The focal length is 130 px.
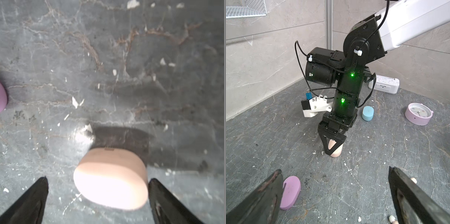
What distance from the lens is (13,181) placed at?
0.172m

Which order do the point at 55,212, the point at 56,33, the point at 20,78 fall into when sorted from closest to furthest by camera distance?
the point at 56,33, the point at 20,78, the point at 55,212

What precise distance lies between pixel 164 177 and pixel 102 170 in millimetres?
57

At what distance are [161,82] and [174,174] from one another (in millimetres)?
71

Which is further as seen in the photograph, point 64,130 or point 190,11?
point 64,130

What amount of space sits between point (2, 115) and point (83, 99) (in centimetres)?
10.7

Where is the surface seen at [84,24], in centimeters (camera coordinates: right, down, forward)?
(-1.9, -5.7, 8.5)

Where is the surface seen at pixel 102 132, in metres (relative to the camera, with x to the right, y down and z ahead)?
(-0.009, 0.017, 0.110)

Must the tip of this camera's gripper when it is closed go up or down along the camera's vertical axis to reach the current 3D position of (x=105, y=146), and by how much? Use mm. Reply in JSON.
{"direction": "up", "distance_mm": 21}

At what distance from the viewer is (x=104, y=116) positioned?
0.105m

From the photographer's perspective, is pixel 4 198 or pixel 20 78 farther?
pixel 4 198

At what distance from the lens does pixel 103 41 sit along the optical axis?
0.087m

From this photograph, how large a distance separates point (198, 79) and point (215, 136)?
0.038 metres

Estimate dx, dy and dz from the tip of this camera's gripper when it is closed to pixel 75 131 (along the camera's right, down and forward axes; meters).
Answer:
(-0.026, -0.033, 0.022)

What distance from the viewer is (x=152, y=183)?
3.45 inches

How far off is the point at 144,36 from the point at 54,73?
74 millimetres

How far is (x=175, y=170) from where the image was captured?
0.347 feet

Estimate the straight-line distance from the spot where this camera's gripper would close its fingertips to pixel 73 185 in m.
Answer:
0.067

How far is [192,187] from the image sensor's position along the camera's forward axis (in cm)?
10.7

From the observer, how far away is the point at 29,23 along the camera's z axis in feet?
0.306

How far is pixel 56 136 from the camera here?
0.125 meters

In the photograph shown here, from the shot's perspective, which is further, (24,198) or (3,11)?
(3,11)

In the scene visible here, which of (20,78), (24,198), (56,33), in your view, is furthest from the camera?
(20,78)

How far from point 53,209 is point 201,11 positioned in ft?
0.789

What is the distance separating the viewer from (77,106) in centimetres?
10.7

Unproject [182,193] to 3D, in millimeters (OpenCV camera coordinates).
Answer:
(58, 63, 111)

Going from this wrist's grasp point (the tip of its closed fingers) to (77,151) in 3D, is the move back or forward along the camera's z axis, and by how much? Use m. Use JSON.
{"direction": "forward", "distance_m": 0.029}
